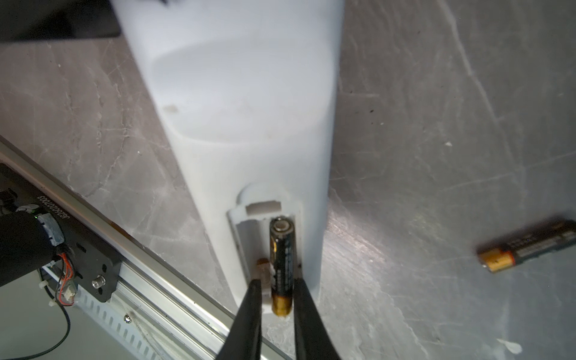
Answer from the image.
<question>vertical offset, wrist-cam image, gripper line to the white remote control @ [237, 93]
Measure in centimeters. Digits only. Use signs: + is up.</question>
<answer>+8.2</answer>
<question>Would moving the gripper 22 centimetres in its pointing direction leave it still before the aluminium rail @ [150, 280]?</question>
<answer>no</answer>
<question>Please report the distance between the lens and the white remote control @ [237, 93]. Measure in centimeters. Digits only.</question>
<answer>4.9</answer>
